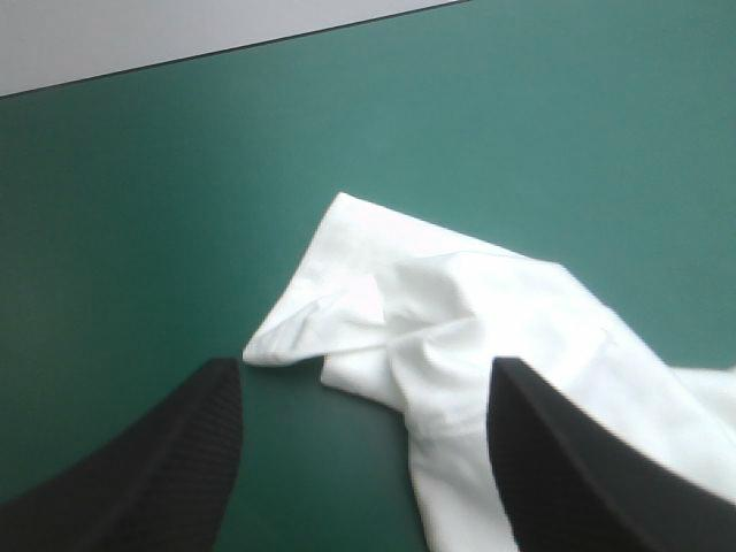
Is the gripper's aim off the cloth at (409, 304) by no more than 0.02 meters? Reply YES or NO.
NO
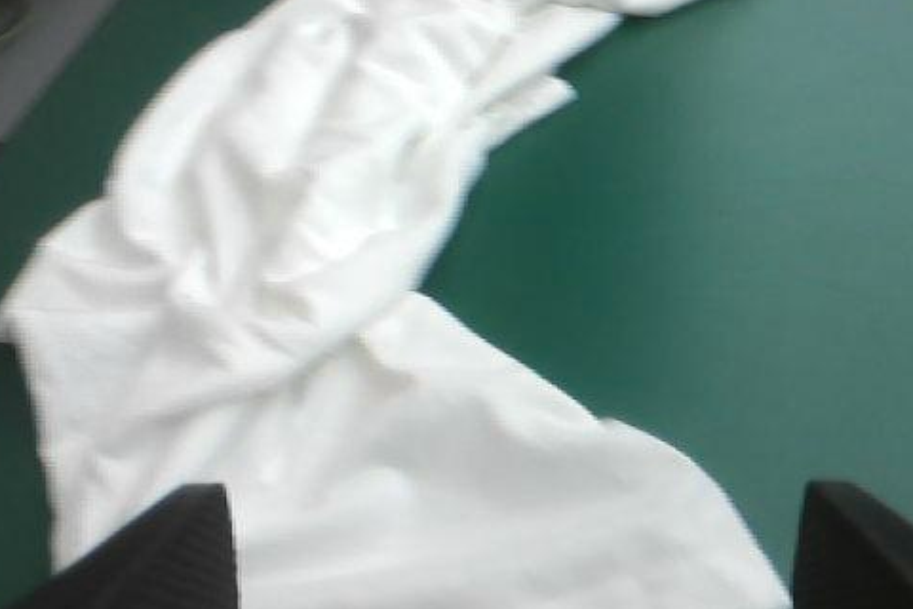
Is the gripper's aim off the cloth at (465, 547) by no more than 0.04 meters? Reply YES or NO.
NO
